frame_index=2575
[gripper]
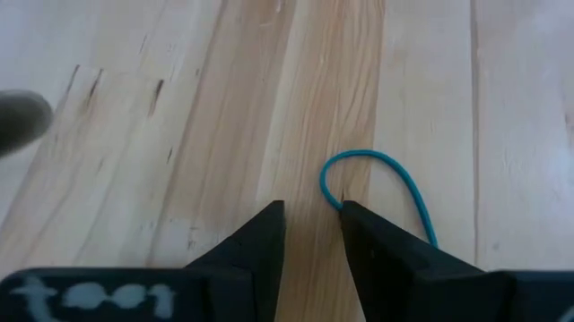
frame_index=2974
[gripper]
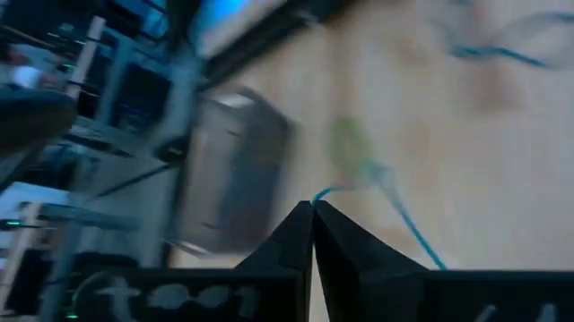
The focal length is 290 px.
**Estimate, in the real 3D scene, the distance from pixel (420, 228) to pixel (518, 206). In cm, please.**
around 6.7 centimetres

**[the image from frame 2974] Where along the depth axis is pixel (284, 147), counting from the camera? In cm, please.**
around 37.1 centimetres

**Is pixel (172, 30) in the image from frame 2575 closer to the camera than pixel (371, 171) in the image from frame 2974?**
yep

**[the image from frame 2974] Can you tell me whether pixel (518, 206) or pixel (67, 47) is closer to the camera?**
pixel (518, 206)

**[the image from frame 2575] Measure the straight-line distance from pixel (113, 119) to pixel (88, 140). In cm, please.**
around 1.3 centimetres

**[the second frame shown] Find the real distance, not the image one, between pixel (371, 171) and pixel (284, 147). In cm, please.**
around 12.9 centimetres

